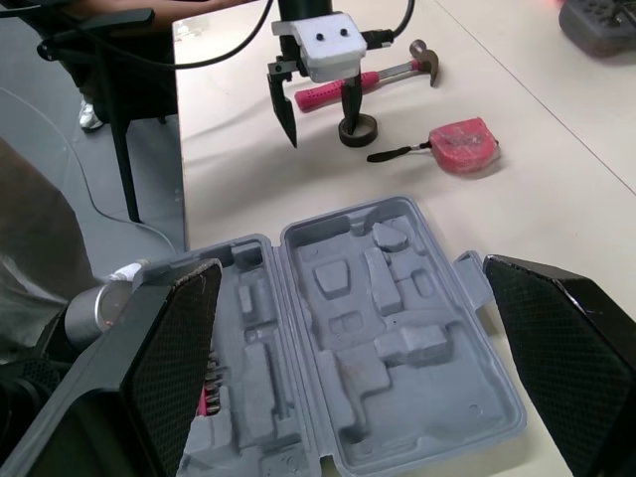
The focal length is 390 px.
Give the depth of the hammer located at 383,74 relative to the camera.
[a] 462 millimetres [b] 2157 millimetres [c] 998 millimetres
a
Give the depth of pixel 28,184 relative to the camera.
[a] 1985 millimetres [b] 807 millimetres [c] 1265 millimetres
b
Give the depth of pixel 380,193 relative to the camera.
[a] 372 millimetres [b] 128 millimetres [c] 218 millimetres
a
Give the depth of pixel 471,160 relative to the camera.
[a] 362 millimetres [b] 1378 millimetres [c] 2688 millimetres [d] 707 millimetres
a
